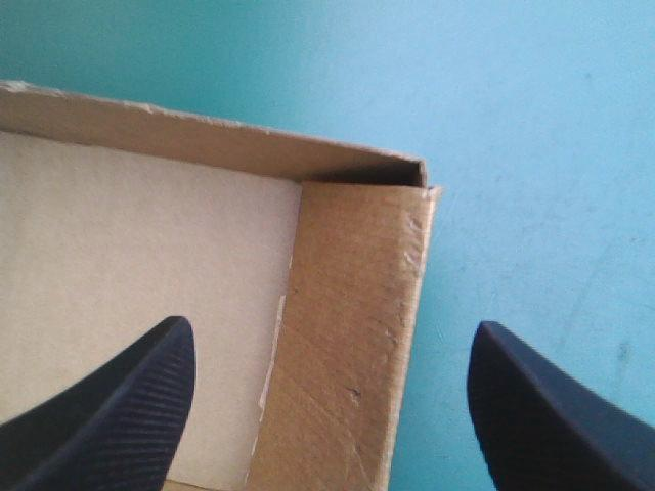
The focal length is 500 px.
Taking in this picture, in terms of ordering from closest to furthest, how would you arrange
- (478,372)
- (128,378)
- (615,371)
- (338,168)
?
(128,378) → (478,372) → (338,168) → (615,371)

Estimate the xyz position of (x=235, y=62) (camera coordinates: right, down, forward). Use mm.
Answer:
(-52, -92, 295)

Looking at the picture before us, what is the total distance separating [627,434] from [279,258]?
0.744ft

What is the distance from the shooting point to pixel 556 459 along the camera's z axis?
80mm

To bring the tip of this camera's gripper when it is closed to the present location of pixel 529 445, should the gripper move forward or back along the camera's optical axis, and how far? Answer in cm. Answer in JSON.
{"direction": "back", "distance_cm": 3.2}

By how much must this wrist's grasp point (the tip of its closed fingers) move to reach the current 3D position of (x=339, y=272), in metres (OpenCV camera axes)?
(0.004, -0.009, 0.102)

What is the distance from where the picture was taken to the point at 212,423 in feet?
0.954

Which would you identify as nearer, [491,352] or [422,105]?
[491,352]

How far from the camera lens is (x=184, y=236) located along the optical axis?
0.296m

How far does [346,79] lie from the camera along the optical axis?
0.288 m

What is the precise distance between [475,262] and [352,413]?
0.403 feet

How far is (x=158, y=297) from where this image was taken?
29.7 cm

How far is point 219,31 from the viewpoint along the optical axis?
29.6 centimetres

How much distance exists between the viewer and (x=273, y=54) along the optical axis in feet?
0.960

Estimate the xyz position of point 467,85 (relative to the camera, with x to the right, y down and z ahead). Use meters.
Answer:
(0.078, -0.076, 0.282)

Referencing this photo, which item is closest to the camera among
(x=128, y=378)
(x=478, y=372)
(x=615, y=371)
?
(x=128, y=378)

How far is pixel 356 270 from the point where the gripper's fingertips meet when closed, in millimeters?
89

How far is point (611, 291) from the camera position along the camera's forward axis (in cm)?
27.3

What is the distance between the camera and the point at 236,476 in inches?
11.35

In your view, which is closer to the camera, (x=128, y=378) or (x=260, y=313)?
(x=128, y=378)

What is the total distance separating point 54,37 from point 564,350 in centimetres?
34.3

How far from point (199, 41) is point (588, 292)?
0.852 feet

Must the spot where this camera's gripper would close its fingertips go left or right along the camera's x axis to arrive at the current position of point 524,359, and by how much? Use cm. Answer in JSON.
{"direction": "right", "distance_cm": 3.7}

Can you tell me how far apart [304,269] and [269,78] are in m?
0.114

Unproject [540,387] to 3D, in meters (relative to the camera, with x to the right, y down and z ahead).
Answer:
(0.037, 0.029, 0.089)

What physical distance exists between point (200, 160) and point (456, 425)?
20.2 centimetres

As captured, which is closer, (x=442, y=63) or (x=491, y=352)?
(x=491, y=352)
